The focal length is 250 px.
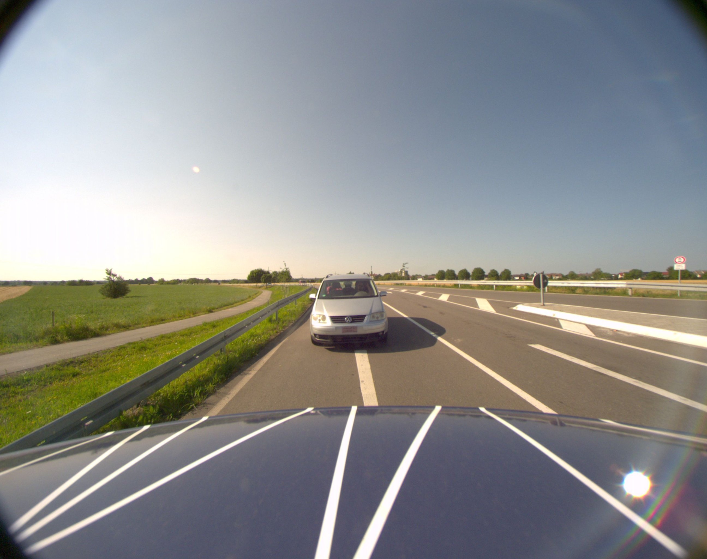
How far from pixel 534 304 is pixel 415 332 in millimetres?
8245

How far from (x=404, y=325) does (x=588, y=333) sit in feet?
15.5

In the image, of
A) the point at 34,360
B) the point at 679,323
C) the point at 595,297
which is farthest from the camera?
the point at 595,297

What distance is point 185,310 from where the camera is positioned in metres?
22.6

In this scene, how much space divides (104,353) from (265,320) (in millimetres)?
6046

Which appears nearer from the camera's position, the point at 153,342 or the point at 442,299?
the point at 153,342

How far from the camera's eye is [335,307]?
563cm

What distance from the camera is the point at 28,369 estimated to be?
6791mm

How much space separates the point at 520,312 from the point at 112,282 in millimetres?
74269

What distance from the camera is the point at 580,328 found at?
22.7 feet

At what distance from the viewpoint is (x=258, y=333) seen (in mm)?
7395

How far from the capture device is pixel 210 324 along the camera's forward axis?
14.8 m

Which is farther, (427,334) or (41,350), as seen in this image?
(41,350)

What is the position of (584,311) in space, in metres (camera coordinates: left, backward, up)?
(-7.83, -8.46, -1.00)

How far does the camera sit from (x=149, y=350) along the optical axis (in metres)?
8.78

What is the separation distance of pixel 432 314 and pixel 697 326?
21.6 ft

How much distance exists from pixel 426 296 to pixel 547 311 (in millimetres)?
8924

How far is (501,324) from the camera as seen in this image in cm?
784

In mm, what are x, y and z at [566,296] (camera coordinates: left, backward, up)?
(-12486, -14621, -831)

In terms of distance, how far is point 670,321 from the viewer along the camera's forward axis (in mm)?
7066

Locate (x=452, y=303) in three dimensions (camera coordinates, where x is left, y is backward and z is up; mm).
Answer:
(-5112, -13029, -1128)

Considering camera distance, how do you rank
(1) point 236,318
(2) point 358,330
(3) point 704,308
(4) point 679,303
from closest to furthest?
(2) point 358,330 < (3) point 704,308 < (4) point 679,303 < (1) point 236,318

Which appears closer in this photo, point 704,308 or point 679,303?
point 704,308
